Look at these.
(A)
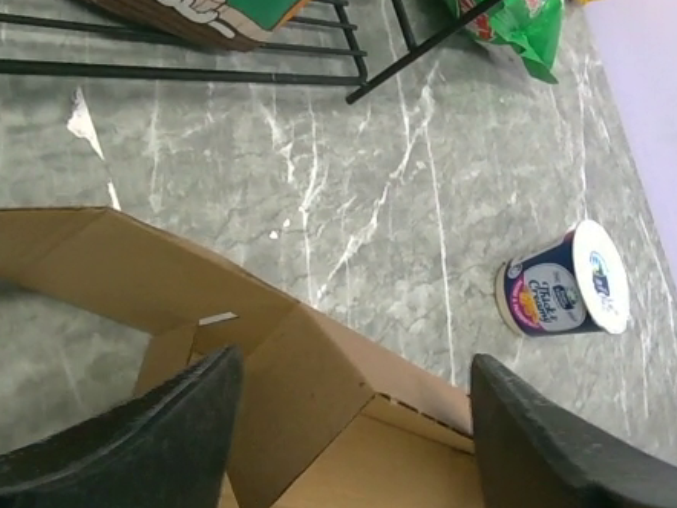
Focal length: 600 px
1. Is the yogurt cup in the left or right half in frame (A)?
right
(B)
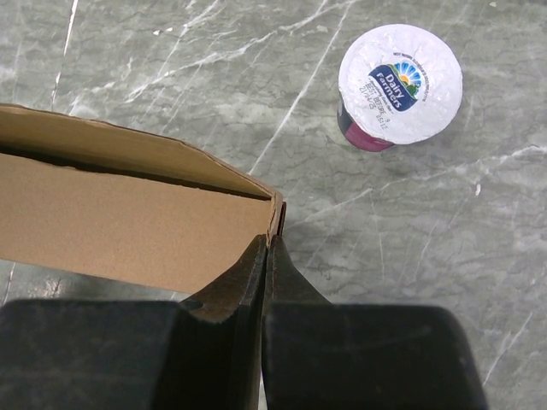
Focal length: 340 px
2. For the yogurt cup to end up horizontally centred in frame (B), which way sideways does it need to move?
left
